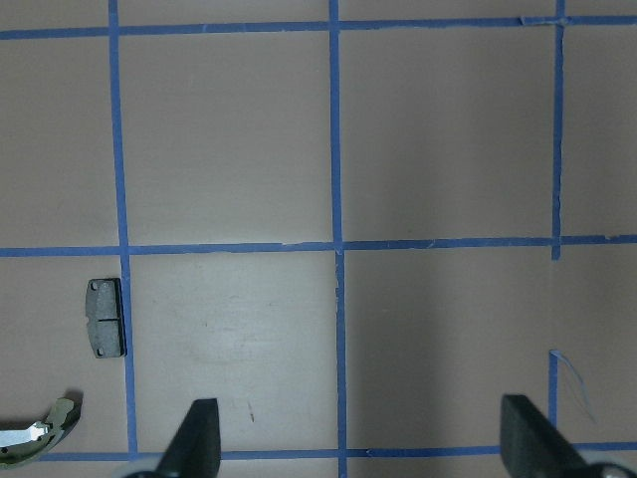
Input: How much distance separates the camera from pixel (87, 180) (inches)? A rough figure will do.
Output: 20
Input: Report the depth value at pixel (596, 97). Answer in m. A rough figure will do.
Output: 0.50
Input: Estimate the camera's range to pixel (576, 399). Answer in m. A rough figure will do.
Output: 0.52
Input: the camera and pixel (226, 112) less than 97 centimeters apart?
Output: Yes.
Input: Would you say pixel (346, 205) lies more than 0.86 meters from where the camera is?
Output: No.
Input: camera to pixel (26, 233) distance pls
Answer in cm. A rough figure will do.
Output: 51
